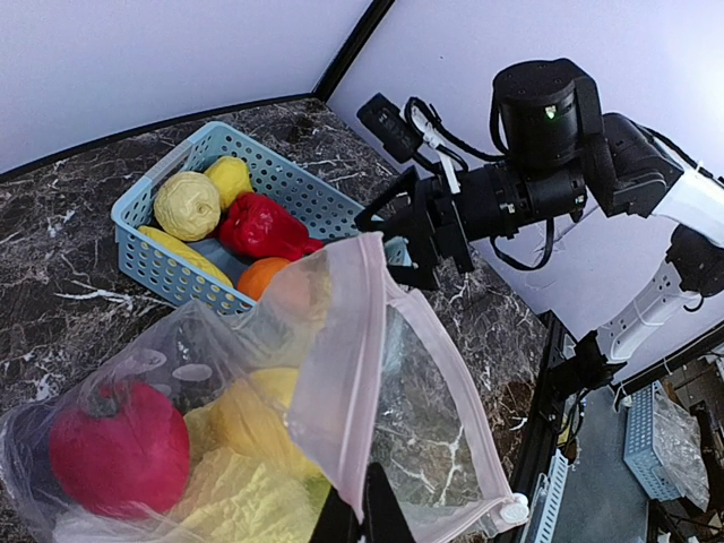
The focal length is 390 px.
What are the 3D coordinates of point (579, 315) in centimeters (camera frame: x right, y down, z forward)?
(51.2, 9.4, 76.9)

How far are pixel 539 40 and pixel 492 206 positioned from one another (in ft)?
1.756

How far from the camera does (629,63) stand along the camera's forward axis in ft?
1.636

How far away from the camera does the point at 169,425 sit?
21.3 centimetres

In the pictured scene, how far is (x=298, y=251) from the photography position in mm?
412

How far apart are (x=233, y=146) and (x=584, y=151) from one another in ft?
1.253

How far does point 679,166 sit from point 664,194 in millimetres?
31

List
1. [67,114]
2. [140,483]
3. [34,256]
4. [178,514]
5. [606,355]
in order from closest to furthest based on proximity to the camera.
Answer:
[140,483] < [178,514] < [34,256] < [67,114] < [606,355]

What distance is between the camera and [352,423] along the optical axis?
9.5 centimetres

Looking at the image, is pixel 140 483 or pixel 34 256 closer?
pixel 140 483

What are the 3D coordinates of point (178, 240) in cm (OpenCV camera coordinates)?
(-17.1, -3.2, 35.5)

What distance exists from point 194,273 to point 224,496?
0.179m

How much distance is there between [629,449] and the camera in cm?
64.1

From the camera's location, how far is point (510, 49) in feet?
1.993

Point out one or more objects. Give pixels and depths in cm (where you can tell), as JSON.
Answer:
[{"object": "pale pink zipper", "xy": [353, 362]}, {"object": "red fruit", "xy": [119, 447], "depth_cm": 19.0}]

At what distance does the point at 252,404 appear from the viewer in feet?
0.813

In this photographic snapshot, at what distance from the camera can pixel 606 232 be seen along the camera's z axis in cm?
66.5

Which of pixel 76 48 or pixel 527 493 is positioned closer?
pixel 76 48
